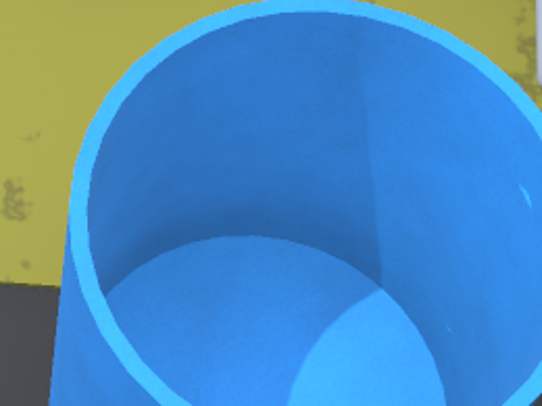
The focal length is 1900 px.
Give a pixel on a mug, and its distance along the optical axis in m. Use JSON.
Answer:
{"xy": [315, 298], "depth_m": 0.427}

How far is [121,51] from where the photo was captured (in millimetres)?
452

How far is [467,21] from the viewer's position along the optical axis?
46.9 centimetres

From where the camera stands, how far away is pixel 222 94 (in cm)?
36.6

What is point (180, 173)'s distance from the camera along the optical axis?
1.282 feet

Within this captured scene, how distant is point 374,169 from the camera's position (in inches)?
15.44

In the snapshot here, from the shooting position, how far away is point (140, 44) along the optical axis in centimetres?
45.4
